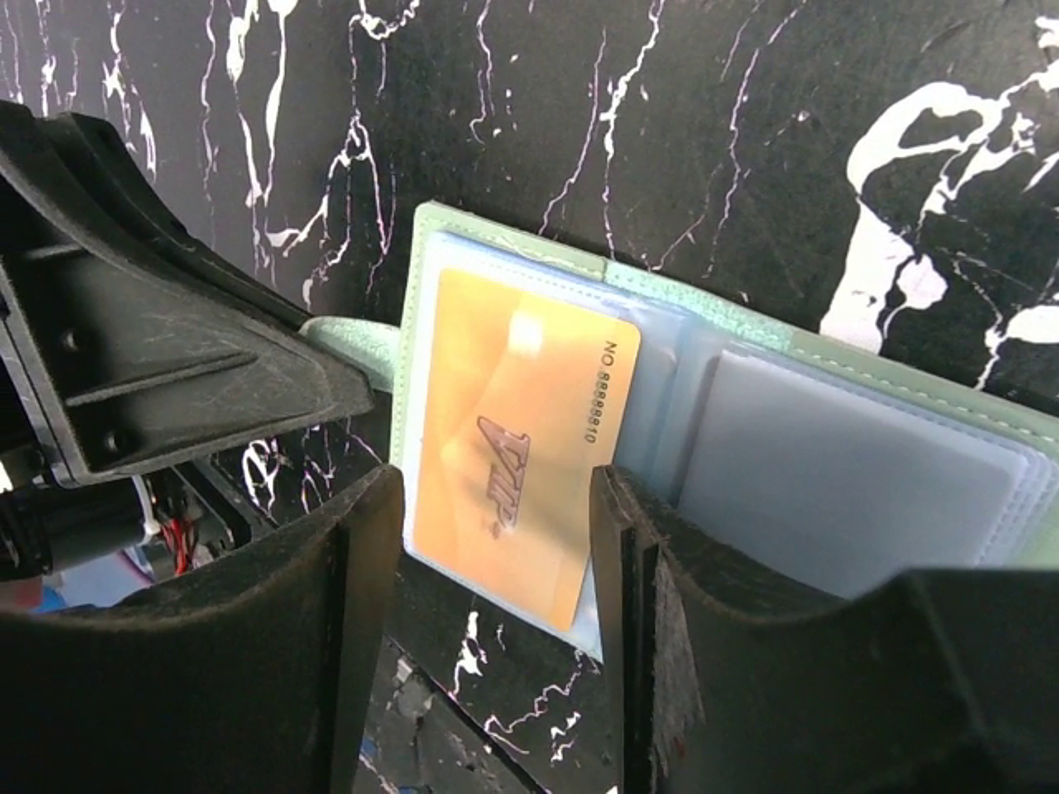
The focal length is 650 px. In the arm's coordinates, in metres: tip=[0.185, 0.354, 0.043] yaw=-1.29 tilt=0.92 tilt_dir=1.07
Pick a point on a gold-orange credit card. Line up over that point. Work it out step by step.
Gold-orange credit card: pixel (531, 371)
Where the gripper would land: (537, 459)
Gap right in the picture ≈ -0.002 m
Gap up in the picture ≈ 0.021 m
Picture right, in the arm's axes = (cos(yaw), sin(yaw)) = (cos(-1.29), sin(-1.29)) = (0.277, -0.961)
Picture up, in the arm's axes = (-sin(yaw), cos(yaw)) = (0.961, 0.277)
Move = gap right × picture right + gap up × picture up = -0.002 × (0.277, -0.961) + 0.021 × (0.961, 0.277) = (0.020, 0.008) m
Goal = tip + move = (0.185, 0.354) + (0.020, 0.008) = (0.205, 0.362) m
Distance to move = √(0.020² + 0.008²) = 0.022 m
Lined up already (within 0.02 m)? 0.022 ≥ 0.02, so no
